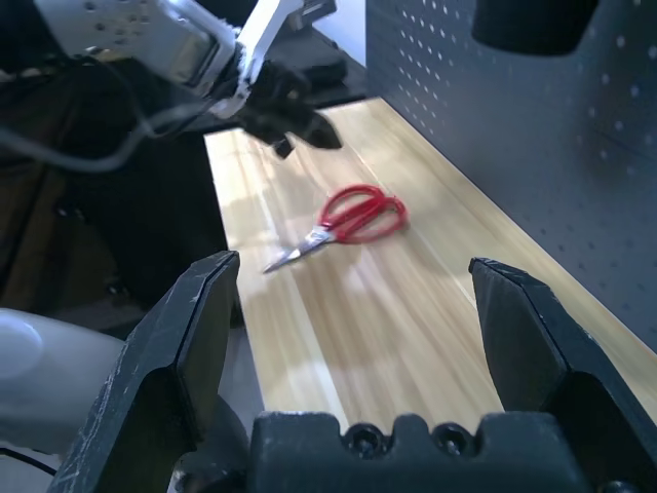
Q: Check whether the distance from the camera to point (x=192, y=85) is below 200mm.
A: No.
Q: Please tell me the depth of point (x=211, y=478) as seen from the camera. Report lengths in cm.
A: I'd estimate 44.8cm.
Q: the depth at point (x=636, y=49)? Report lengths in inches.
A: It's about 10.2in away.
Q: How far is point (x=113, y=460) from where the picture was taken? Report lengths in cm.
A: Maybe 6.2cm.
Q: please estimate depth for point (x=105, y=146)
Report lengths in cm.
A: Roughly 74.5cm from the viewpoint.
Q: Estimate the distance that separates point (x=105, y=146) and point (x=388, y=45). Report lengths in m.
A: I'd say 0.529m.
